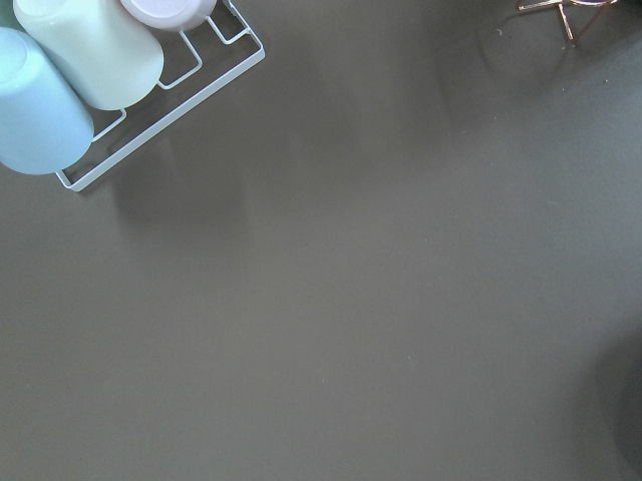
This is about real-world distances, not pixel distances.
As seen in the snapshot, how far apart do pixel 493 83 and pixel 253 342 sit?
323mm

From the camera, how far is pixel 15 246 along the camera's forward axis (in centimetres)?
43.7

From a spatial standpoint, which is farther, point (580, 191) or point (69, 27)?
point (580, 191)

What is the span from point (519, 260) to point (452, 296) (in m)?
0.067

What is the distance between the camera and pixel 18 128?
321mm

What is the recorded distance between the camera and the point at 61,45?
0.315 metres

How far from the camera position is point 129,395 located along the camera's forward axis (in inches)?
16.25

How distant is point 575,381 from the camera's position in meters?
0.394

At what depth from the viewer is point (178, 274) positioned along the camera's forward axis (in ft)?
1.396

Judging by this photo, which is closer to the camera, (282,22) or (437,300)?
(437,300)

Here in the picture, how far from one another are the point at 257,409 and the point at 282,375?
3.6cm

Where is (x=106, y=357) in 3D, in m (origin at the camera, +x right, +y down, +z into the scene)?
(-0.193, 0.102, 0.418)

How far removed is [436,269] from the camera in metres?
0.413

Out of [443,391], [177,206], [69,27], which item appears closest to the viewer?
[69,27]

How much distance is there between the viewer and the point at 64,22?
304 mm

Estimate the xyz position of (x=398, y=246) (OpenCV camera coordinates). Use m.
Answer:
(0.069, 0.002, 0.418)

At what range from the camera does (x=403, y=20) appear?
1.466 feet

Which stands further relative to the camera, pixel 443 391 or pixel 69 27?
pixel 443 391

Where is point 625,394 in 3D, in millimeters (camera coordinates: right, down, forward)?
(256, 127, 390)

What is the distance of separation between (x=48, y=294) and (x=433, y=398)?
0.359 m

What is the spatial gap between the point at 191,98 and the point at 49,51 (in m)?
0.133

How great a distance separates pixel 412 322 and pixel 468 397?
78 millimetres

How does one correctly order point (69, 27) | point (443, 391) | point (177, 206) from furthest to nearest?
point (177, 206), point (443, 391), point (69, 27)
